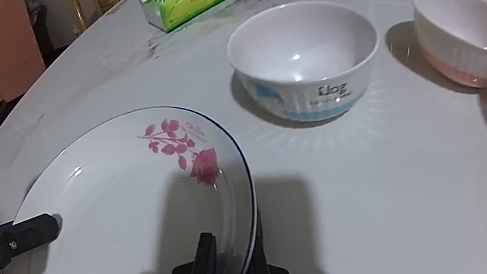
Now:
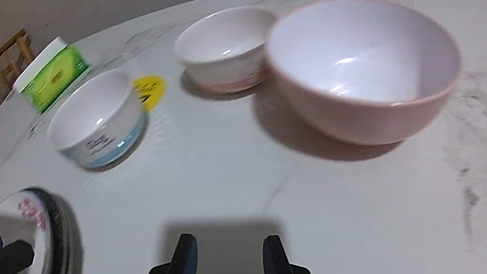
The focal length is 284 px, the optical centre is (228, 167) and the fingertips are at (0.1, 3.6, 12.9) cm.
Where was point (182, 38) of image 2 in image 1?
[417, 1]
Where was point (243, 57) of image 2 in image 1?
out of view
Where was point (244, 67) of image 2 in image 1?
out of view
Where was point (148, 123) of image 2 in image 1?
[367, 85]
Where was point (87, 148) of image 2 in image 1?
[315, 93]
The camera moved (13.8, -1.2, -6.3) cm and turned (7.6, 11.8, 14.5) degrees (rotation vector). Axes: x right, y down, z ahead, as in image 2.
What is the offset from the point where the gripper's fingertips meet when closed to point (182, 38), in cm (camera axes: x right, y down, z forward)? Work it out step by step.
In image 1: (417, 1)
Lens distortion: too large to triangulate
Estimated depth: about 28.9 cm
Right of the camera: about -5.1 cm
Down from the camera: about -14.3 cm
Offset = (right, down, depth) - fingertips = (-5.1, -14.3, 28.9) - (0.1, 3.6, 12.9) = (-5.2, -17.9, 16.0) cm
Between the fingers? no
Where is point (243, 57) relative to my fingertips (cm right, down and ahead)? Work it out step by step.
In image 1: out of view, so can't triangulate
Estimated depth: about 23.6 cm
Right of the camera: about 1.3 cm
Down from the camera: about -9.6 cm
Offset = (right, down, depth) - fingertips = (1.3, -9.6, 23.6) - (0.1, 3.6, 12.9) = (1.2, -13.2, 10.7) cm
Between the fingers? no
